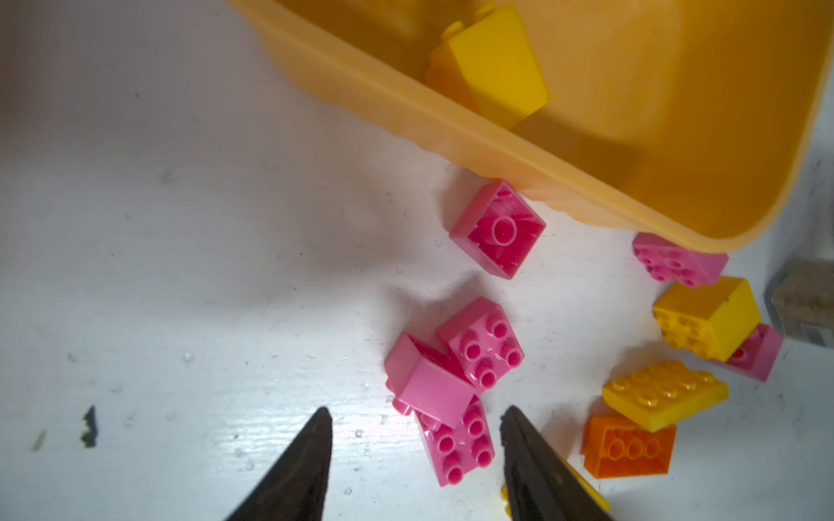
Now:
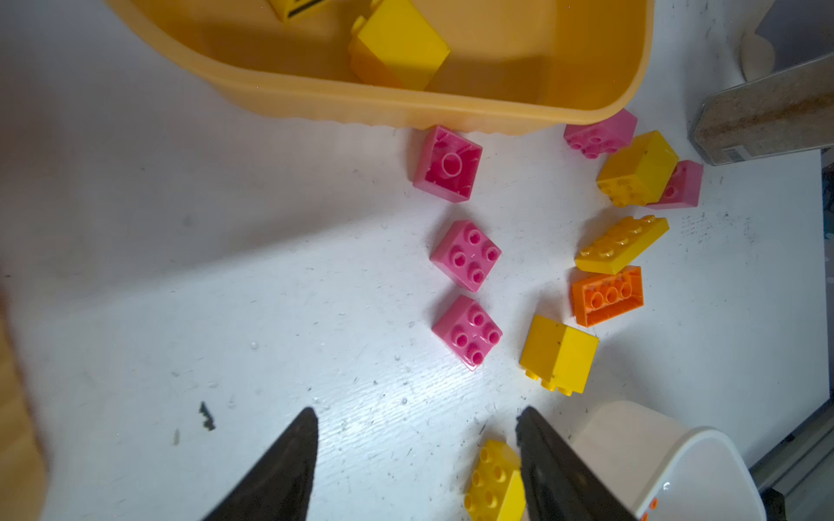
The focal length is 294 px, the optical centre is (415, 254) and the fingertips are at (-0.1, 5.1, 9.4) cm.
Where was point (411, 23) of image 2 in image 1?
[516, 53]
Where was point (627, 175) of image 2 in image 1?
[697, 317]
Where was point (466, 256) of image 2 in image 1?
[481, 348]
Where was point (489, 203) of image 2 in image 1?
[527, 288]
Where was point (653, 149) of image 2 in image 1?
[736, 299]
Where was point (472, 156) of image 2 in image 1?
[531, 229]
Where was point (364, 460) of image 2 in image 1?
out of view
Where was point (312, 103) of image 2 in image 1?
[369, 96]
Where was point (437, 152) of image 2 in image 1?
[490, 209]
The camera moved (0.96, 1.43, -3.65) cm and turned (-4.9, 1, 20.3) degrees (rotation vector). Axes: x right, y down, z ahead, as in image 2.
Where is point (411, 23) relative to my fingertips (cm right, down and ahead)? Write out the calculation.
In image 1: (516, 53)
Lens distortion: small, but non-square pixels can throw off triangulation
Depth: about 14.6 cm
Right of the camera: about -0.2 cm
Down from the camera: about -10.8 cm
From the fingertips = (right, down, depth) - fingertips = (-0.2, -10.8, 14.6) - (-0.1, 5.1, 9.4) = (-0.1, -15.9, 5.2) cm
Between the fingers? no
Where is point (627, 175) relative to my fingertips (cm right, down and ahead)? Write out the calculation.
In image 1: (697, 317)
Lens distortion: small
Corrected for the turn = (697, 317) rotated by (4.9, -1, -20.3) degrees = (687, 192)
Shift in x = 687 - 627 = 60 px
Pixels from centre = 687 - 415 = 272 px
Depth = (focal length * move right - pixels from centre * move ahead) / shift = (294 * 0.96 - 272 * (-3.65)) / 60 = (282.24 - (-992.8)) / 60 = 1275.04 / 60 = 21.3 cm
Right of the camera: about 15.4 cm
Down from the camera: about -5.3 cm
From the fingertips = (right, down, depth) - fingertips = (15.4, -5.3, 21.3) - (-0.1, 5.1, 9.4) = (15.5, -10.4, 11.9) cm
Between the fingers? no
